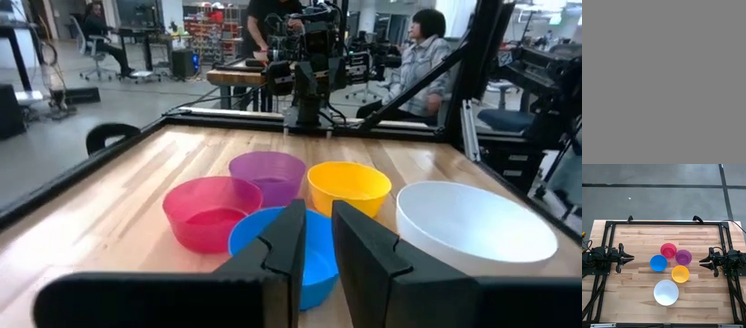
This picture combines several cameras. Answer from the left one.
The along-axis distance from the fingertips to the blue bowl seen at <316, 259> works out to 188 millimeters.
